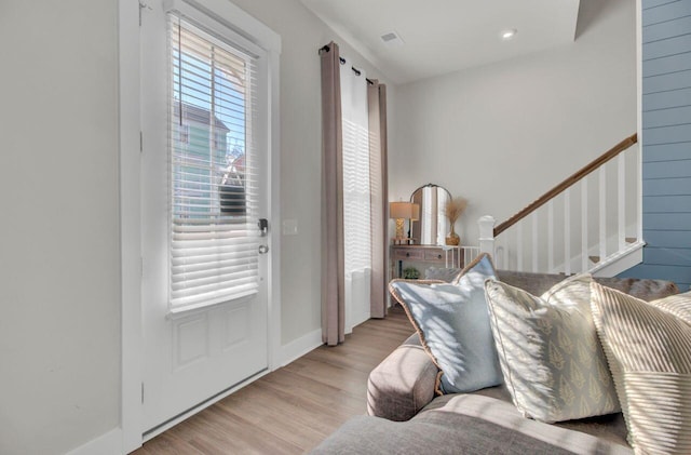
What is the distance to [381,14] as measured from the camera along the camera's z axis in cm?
291

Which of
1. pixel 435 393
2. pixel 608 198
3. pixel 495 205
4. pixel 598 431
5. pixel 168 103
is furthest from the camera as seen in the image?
pixel 495 205

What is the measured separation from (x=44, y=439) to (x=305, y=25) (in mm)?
3103

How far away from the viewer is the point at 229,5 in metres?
2.05

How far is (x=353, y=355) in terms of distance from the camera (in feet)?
8.94

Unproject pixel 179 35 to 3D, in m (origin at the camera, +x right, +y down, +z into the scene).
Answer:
(-0.94, -1.09, 1.82)

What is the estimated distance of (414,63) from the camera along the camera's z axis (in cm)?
390

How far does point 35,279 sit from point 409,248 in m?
3.47

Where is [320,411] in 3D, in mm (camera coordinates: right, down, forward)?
(-150, 1082, 1901)

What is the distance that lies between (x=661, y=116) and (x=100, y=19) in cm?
336

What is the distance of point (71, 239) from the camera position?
55.0 inches

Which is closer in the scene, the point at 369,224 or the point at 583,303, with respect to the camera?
the point at 583,303

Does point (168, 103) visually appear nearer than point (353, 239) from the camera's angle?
Yes

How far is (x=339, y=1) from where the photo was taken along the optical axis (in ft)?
8.92

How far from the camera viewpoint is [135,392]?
158cm

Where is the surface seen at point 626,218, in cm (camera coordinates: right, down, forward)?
(282, -9, 323)

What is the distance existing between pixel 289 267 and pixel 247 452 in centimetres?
130

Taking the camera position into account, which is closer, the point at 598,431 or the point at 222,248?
the point at 598,431

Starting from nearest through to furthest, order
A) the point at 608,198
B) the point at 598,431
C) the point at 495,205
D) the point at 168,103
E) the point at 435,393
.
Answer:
the point at 598,431, the point at 435,393, the point at 168,103, the point at 608,198, the point at 495,205

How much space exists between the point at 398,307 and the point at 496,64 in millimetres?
3239

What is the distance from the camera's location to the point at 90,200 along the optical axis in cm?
146

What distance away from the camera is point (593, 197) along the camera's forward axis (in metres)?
3.42

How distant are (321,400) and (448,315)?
1.24 m
